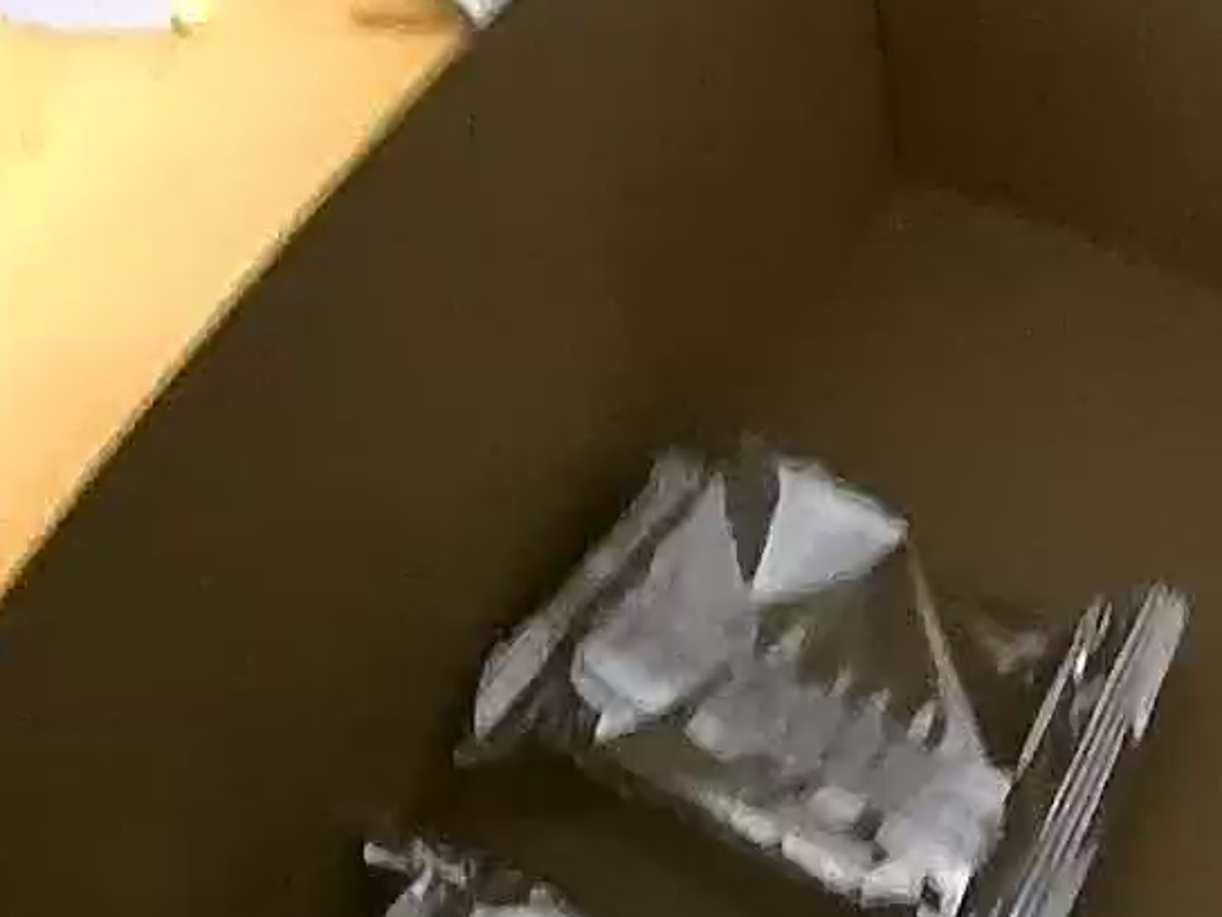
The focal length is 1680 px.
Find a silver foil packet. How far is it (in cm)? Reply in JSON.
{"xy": [755, 655], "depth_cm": 25.5}
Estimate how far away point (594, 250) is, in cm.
24.7
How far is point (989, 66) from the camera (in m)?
0.293
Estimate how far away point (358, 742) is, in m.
0.244
